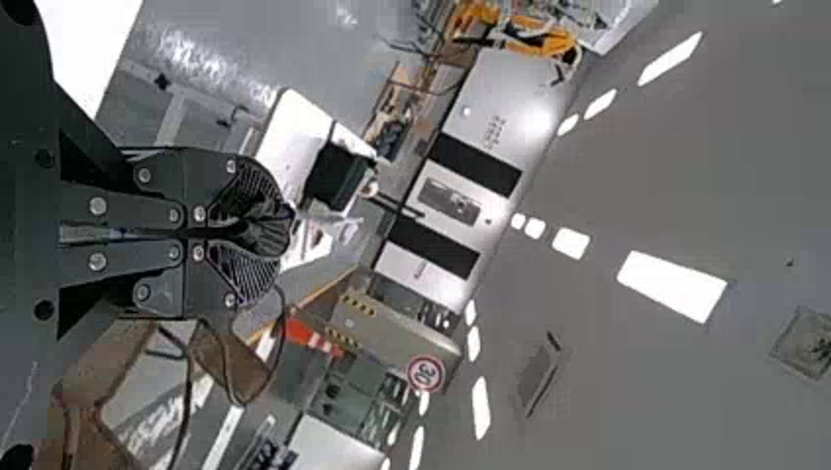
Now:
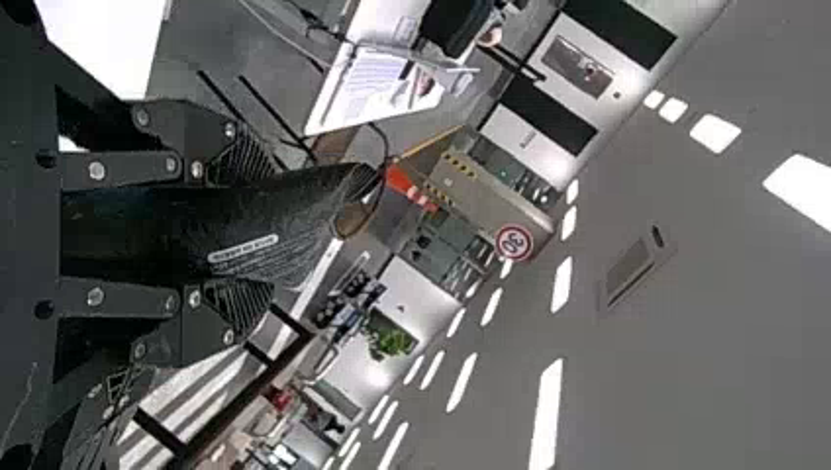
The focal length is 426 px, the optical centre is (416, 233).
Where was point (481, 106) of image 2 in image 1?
[370, 246]
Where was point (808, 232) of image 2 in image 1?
[661, 313]
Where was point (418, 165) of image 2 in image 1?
[317, 312]
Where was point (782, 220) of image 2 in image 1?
[641, 306]
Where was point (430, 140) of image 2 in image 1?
[326, 285]
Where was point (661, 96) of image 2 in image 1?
[523, 218]
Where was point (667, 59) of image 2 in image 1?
[519, 188]
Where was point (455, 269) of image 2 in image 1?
[372, 415]
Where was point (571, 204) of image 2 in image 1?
[471, 325]
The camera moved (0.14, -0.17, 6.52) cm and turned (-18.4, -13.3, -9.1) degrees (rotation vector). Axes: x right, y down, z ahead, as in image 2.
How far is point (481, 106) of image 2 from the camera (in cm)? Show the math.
Match in image 1: (370, 246)
Lens distortion: small
With the camera's turn undone = (370, 246) rotated by (18.4, 13.3, 9.1) degrees = (480, 106)
Parallax in x = 480 - 481 = -1 px, too small to triangulate
Estimated depth: about 952.8 cm
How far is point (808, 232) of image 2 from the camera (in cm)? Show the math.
Match in image 1: (661, 313)
Lens distortion: small
With the camera's turn undone = (661, 313) rotated by (18.4, 13.3, 9.1) degrees = (799, 229)
Parallax in x = 799 - 808 = -9 px, too small to triangulate
Estimated depth: about 234.1 cm
